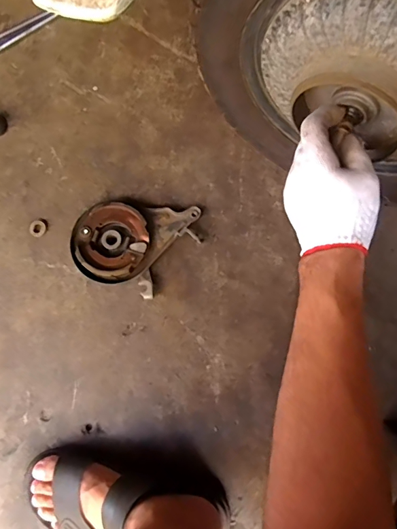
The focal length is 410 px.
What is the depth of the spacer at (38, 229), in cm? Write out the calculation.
Opposite edges: (38, 219), (38, 237)
Actual size ≈ 2.7 cm
Apparent size = 237 - 219 = 18 px
Distance = focal length × actual size / apparent size = 410 × 2.7 / 18 = 61.5 cm
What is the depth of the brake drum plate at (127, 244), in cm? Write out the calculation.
Opposite edges: (70, 240), (202, 240)
Actual size ≈ 18.8 cm
Apparent size = 202 - 70 = 132 px
Distance = focal length × actual size / apparent size = 410 × 18.8 / 132 = 58.4 cm
